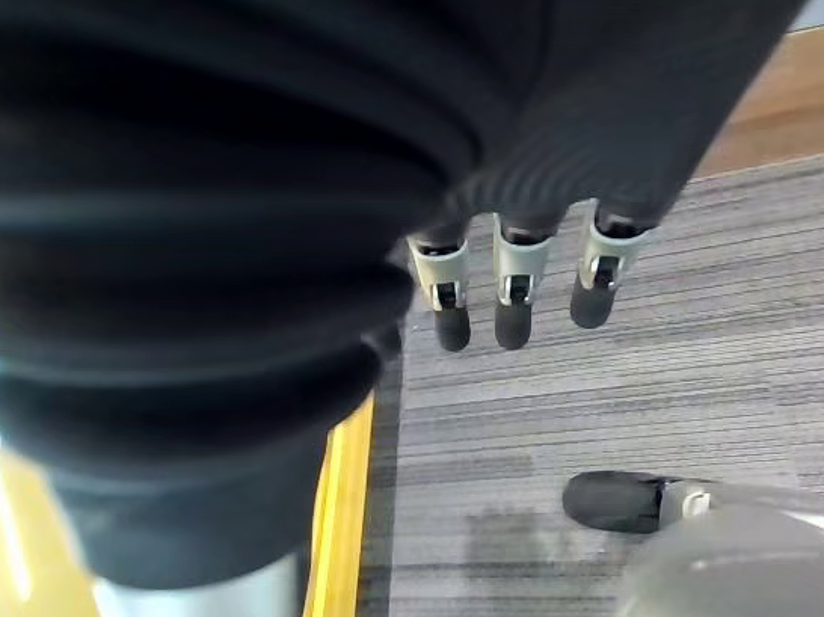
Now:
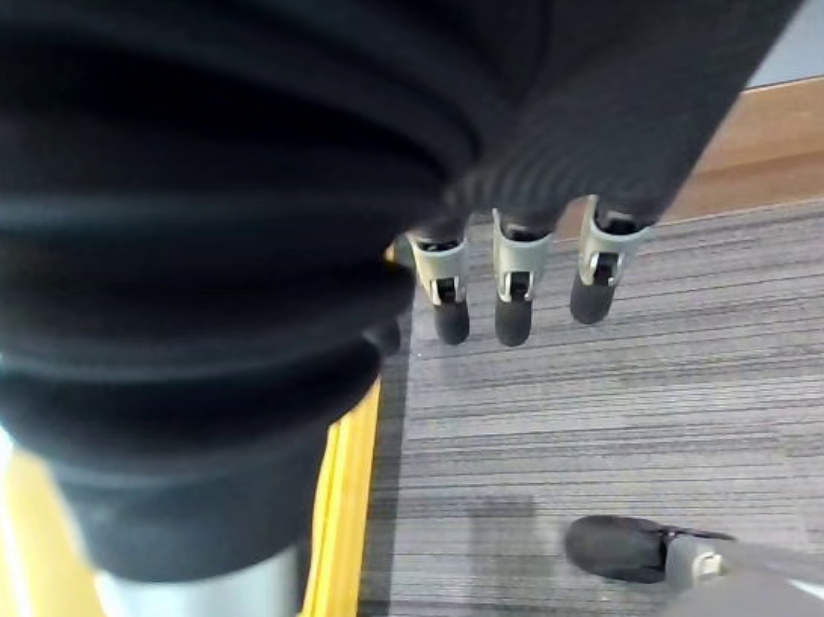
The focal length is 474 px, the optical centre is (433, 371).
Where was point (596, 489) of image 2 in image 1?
[592, 447]
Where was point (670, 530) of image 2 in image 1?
[665, 480]
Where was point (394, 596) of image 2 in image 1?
[396, 561]
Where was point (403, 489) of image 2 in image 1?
[402, 457]
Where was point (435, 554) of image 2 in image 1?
[435, 517]
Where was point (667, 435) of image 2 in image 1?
[661, 391]
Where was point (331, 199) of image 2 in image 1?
on the gripper
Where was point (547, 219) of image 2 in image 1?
on the gripper
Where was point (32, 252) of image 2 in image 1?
on the gripper
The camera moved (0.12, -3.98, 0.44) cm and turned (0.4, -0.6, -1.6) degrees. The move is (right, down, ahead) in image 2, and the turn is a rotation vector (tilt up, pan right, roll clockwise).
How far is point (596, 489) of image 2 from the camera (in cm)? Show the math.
Same point in image 1: (592, 447)
Lens distortion: small
Without the rotation = (592, 447) rotated by (-0.4, 0.6, 1.6) degrees = (595, 455)
Shift in y = 455 - 489 = -34 px
Pixels from centre = 455 - 371 = 84 px
Depth = (focal length * move down - pixels from centre * move ahead) / shift = (474 * (-3.98) - 84 * 0.44) / (-34) = (-1886.52 - 36.96) / (-34) = -1923.48 / (-34) = 56.6 cm
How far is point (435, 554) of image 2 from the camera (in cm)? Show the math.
Same point in image 1: (435, 517)
Lens distortion: small
Without the rotation = (435, 517) rotated by (-0.4, 0.6, 1.6) degrees = (436, 521)
Shift in y = 521 - 554 = -33 px
Pixels from centre = 521 - 371 = 150 px
Depth = (focal length * move down - pixels from centre * move ahead) / shift = (474 * (-3.98) - 150 * 0.44) / (-33) = (-1886.52 - 66) / (-33) = -1952.52 / (-33) = 59.2 cm
